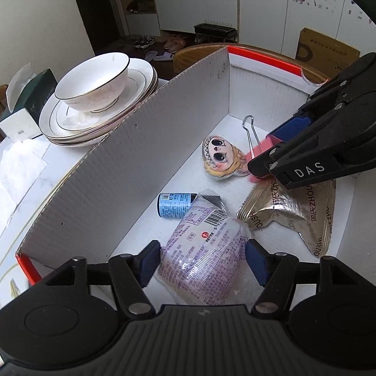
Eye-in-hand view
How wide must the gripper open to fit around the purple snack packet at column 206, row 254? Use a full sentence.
The estimated width of the purple snack packet at column 206, row 254 is 2.1 inches.

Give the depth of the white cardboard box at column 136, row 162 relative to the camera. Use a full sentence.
From where the picture was taken, the white cardboard box at column 136, row 162 is about 7.1 inches away.

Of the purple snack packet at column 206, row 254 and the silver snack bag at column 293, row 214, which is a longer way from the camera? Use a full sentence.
Comparing the purple snack packet at column 206, row 254 with the silver snack bag at column 293, row 214, the object at greater depth is the silver snack bag.

